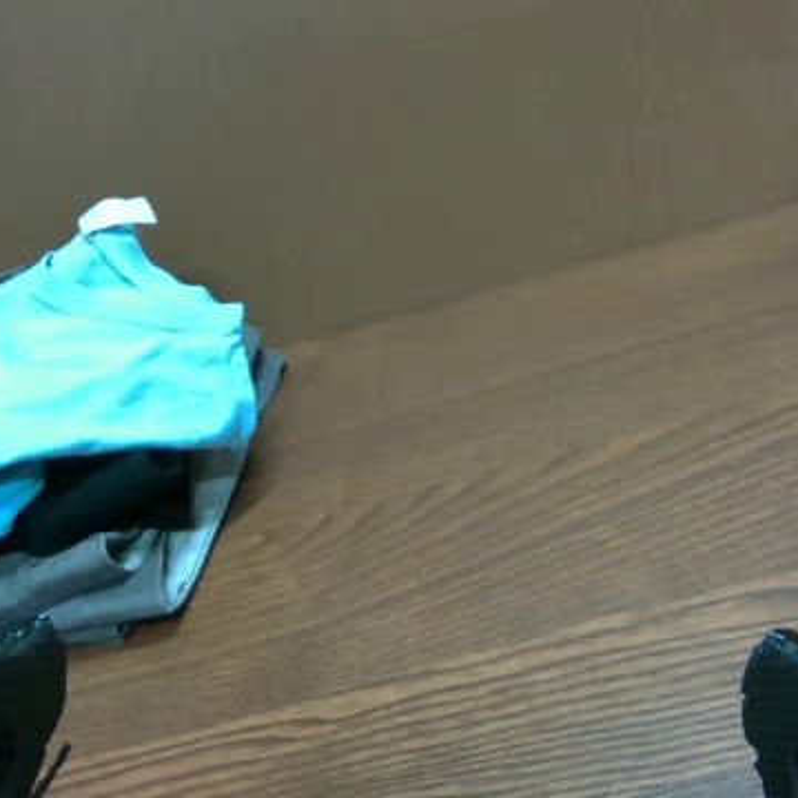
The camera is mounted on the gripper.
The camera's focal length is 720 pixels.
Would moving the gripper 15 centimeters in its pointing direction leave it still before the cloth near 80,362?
Yes.
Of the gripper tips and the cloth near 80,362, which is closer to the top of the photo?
The cloth near 80,362.
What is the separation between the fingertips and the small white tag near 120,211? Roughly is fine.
Approx. 44 centimeters.
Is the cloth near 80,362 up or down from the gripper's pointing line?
Down.
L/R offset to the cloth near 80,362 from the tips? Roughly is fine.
18 centimeters left.
